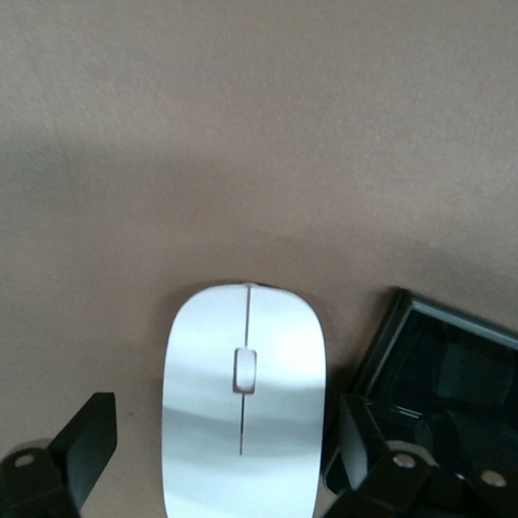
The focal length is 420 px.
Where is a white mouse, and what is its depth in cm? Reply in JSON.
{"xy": [244, 367], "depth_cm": 13.9}
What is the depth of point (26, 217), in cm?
14.9
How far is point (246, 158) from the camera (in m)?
0.14
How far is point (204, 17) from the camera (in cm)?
13.5
